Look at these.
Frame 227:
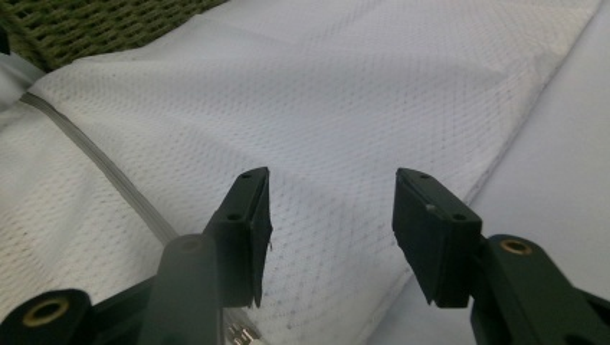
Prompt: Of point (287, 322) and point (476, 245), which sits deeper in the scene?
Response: Point (287, 322).

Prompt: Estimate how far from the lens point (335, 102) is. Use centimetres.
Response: 23.2 cm.

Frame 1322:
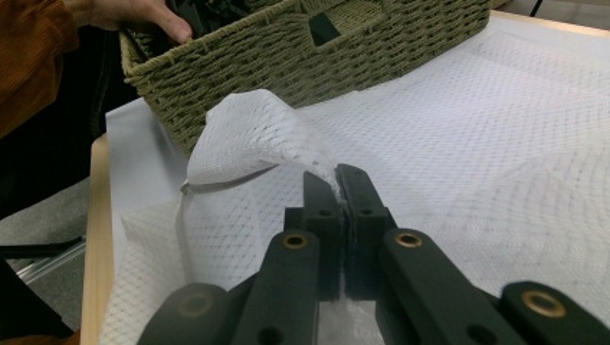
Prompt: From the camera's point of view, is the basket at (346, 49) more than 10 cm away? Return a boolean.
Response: True

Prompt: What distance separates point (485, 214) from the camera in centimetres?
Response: 20.7 cm.

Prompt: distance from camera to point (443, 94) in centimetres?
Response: 30.7 cm.

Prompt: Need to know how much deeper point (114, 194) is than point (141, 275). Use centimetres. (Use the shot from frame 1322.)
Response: 10.0 cm.

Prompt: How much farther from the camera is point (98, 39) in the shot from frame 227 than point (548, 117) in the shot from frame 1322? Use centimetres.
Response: 8.0 cm.

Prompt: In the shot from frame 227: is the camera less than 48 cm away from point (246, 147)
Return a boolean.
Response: True

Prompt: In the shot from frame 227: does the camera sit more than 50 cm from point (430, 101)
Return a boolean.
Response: False

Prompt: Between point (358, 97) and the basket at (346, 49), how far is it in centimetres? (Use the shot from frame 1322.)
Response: 5.2 cm.

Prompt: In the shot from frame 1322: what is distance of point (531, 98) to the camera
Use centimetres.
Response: 27.2 cm.

